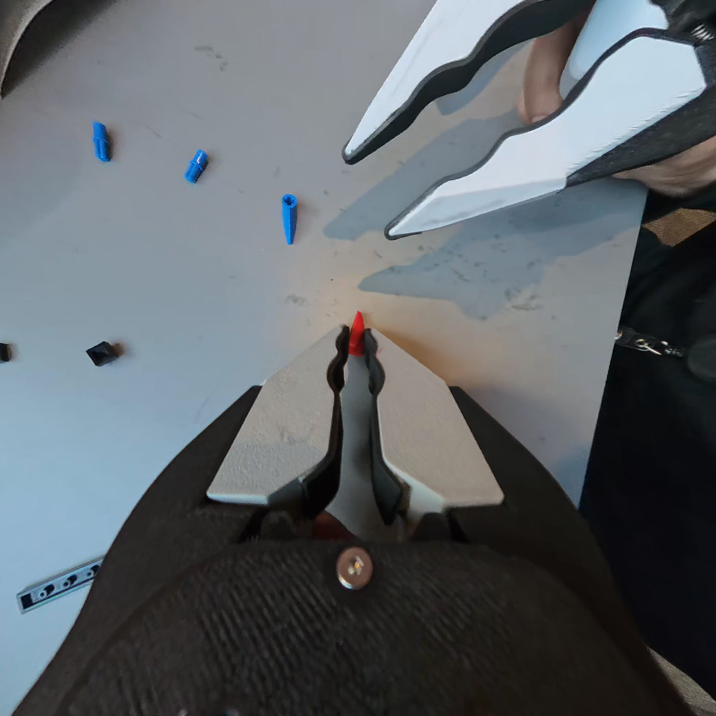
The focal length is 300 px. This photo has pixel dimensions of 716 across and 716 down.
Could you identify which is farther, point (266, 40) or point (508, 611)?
point (266, 40)

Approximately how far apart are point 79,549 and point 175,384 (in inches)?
2.89

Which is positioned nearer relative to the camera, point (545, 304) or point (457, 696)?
point (457, 696)

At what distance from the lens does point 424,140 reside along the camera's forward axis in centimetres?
17.9

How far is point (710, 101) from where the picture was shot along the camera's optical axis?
90mm

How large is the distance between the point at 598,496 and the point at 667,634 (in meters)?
0.091

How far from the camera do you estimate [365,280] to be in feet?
0.528

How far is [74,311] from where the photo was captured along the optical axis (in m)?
0.133

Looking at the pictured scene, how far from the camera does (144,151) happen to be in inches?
5.82

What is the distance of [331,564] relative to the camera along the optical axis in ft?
0.165

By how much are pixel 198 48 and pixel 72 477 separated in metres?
0.220

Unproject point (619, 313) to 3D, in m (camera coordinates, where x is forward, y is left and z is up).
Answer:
(0.189, -0.164, 0.028)

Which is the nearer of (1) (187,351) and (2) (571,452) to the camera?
(1) (187,351)

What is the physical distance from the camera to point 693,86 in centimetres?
9.0

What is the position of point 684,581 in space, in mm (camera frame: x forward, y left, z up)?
(176, -192, -131)

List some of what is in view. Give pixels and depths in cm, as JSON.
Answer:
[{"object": "blue plastic cone", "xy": [288, 217], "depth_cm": 15.2}]

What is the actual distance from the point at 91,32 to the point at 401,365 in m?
0.227

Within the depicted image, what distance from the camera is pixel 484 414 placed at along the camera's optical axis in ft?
0.279
